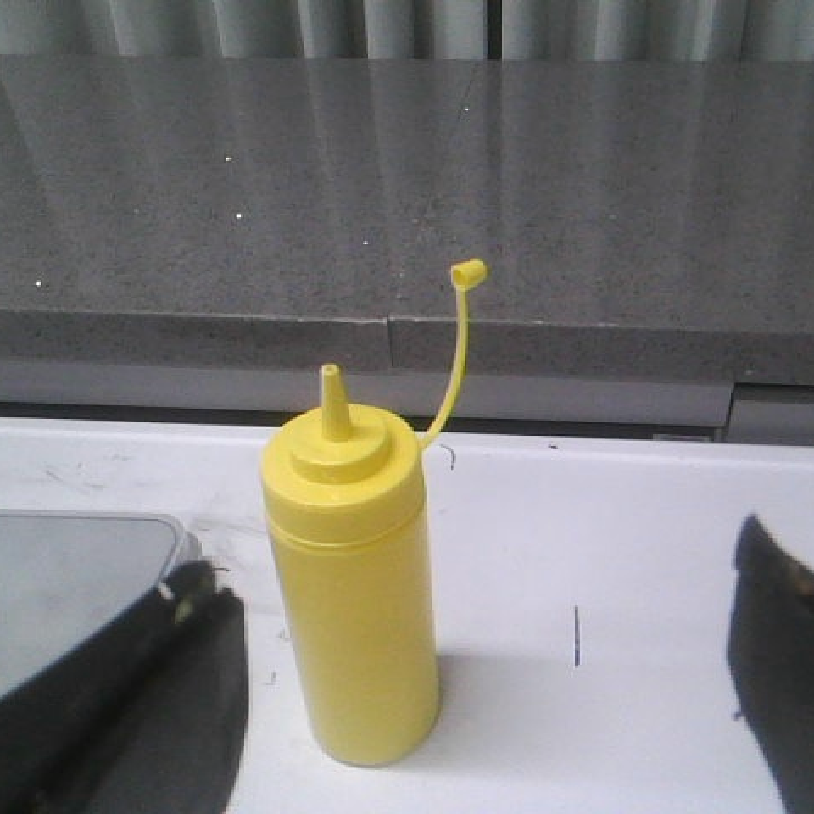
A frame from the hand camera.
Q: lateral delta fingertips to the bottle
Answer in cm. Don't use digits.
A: left: five centimetres
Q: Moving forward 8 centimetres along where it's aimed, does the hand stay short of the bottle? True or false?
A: true
